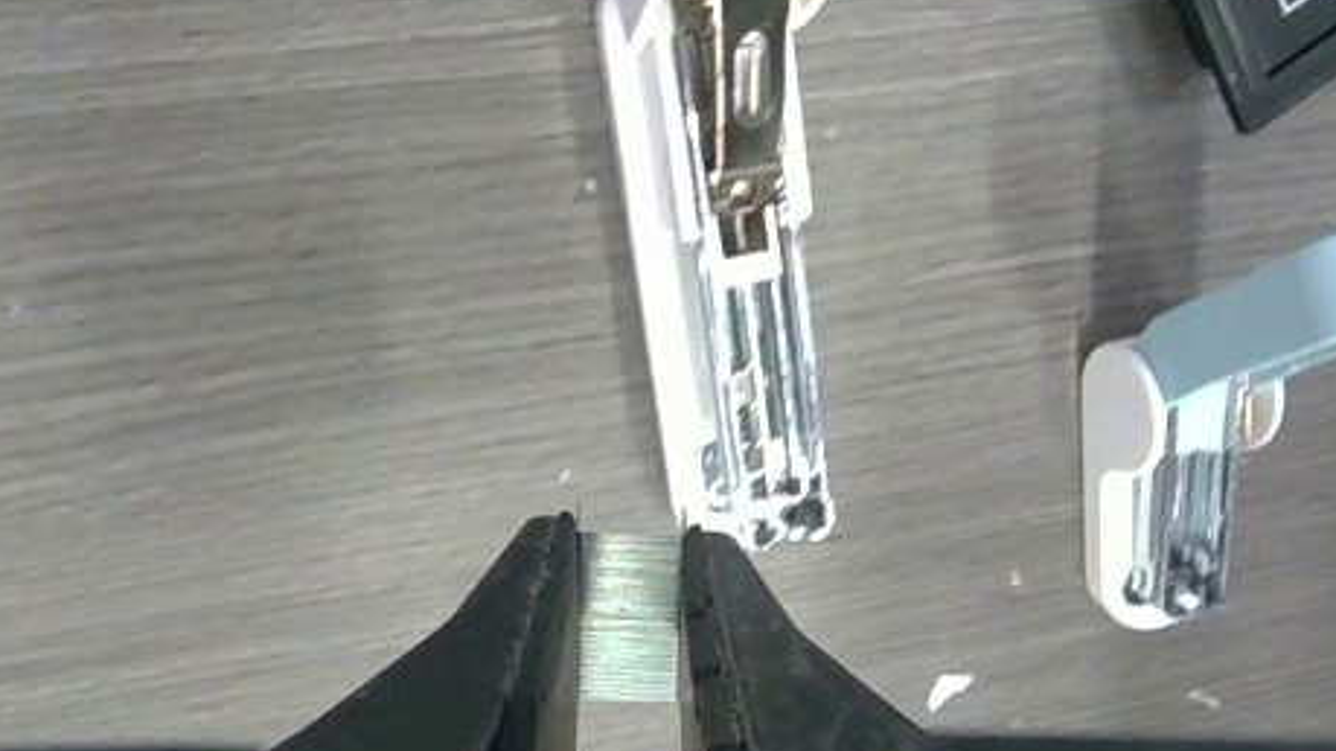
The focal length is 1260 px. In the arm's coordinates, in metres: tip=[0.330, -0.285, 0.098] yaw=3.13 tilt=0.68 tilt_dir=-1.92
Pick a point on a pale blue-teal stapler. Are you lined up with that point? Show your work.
Pale blue-teal stapler: pixel (1186, 382)
Going straight down, the gripper lands at: (514, 402)
Gap right in the picture ≈ 0.113 m
Gap up in the picture ≈ 0.004 m
Picture right, in the arm's axes = (cos(yaw), sin(yaw)) = (cos(3.13), sin(3.13)) = (-1.000, 0.012)
Picture up, in the arm's axes = (-sin(yaw), cos(yaw)) = (-0.012, -1.000)
Move = gap right * picture right + gap up * picture up = 0.113 * (-1.000, 0.012) + 0.004 * (-0.012, -1.000) = (-0.113, -0.003) m
New position = tip + move = (0.330, -0.285) + (-0.113, -0.003) = (0.217, -0.288) m
Distance to move = sqrt((-0.113)^2 + (-0.003)^2) = 0.113 m
Lined up (within 0.02 m)? 0.113 >= 0.02, so no
